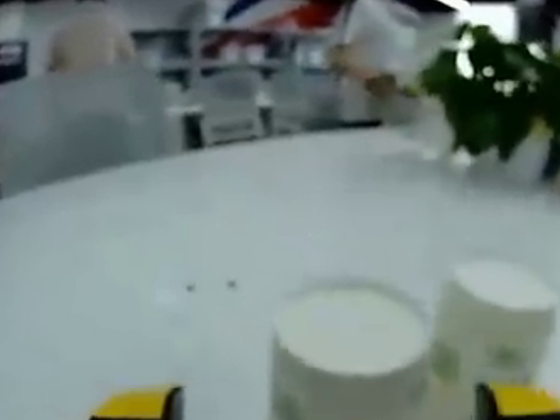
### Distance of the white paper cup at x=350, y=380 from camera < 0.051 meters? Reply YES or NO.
NO.

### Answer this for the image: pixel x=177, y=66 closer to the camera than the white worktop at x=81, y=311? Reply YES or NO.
NO.

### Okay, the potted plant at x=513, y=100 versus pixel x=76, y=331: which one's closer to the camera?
pixel x=76, y=331

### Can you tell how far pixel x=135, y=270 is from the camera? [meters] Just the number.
0.318

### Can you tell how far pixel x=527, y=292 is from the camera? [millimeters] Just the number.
116

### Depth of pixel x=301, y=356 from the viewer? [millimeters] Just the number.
98

